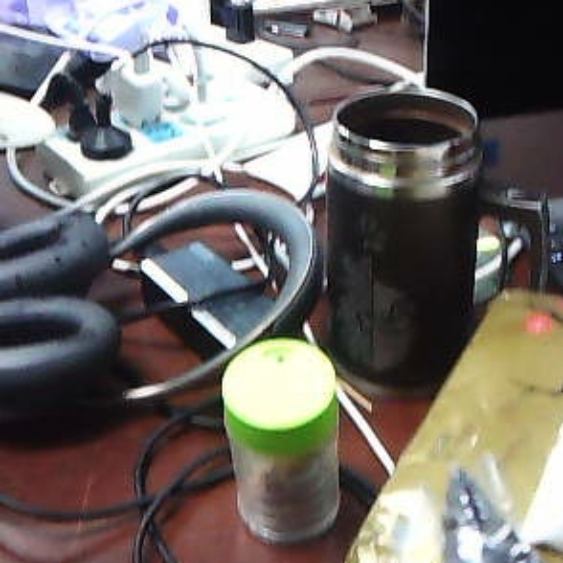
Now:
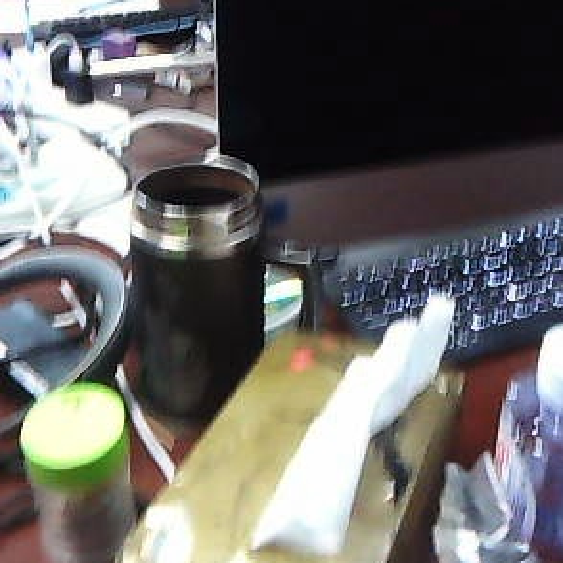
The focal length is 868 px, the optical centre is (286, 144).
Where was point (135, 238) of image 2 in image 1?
[337, 173]
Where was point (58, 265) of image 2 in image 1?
[237, 204]
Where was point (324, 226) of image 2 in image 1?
[540, 170]
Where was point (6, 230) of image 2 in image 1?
[177, 168]
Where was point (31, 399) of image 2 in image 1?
[220, 348]
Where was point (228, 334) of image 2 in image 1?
[441, 287]
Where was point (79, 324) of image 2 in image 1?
[260, 270]
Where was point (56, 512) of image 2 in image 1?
[258, 476]
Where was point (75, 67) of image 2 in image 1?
[237, 1]
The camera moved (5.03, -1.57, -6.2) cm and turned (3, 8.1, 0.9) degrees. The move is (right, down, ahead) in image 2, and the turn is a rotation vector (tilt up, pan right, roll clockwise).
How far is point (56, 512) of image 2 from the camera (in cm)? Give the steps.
In image 1: (258, 476)
Lens distortion: small
Without the rotation = (258, 476) rotated by (-3, -8.1, -0.9) degrees = (138, 536)
Parallax in x = 138 − 56 = 82 px
Pixels from centre = 138 − 286 = -148 px
Depth = (focal length × move right − pixels from centre × move ahead) / parallax = (868 × 5.03 − (-148) × (-6.2)) / 82 = (4366.04 − 917.6) / 82 = 3448.44 / 82 = 42.1 cm
